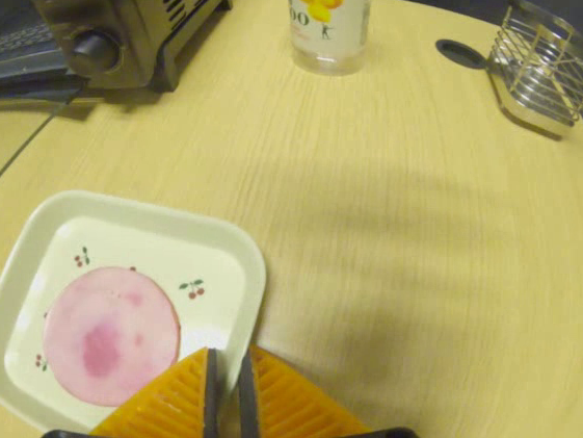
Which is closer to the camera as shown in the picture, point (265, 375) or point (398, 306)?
point (265, 375)

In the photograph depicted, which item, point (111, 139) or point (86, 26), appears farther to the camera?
point (111, 139)

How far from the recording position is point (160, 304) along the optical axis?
146 mm

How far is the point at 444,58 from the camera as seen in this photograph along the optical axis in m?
0.247

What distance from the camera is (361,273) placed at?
0.157 metres

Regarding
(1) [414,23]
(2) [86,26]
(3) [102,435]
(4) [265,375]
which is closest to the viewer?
(3) [102,435]

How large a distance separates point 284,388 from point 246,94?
0.656 ft

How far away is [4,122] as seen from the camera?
0.218m

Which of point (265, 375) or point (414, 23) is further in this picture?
point (414, 23)

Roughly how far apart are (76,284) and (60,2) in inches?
7.10

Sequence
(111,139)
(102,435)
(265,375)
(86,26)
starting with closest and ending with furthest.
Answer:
1. (102,435)
2. (265,375)
3. (86,26)
4. (111,139)

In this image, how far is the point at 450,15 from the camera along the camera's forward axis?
0.304m

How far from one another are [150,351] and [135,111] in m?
0.181

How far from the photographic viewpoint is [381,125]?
20.3 centimetres

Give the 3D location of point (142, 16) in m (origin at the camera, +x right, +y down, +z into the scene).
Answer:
(-0.084, -0.144, 0.162)

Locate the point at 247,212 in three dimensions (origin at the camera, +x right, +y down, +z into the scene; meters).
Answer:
(-0.022, -0.003, 0.173)

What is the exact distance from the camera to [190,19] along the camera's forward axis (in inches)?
8.66

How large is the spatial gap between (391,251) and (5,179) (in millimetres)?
267

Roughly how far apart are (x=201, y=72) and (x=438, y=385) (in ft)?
0.892

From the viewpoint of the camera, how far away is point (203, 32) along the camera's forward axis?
267 millimetres

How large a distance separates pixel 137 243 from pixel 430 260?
0.149 meters

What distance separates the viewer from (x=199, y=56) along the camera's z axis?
0.246 m

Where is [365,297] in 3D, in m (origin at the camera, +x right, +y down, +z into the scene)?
(0.035, 0.040, 0.151)
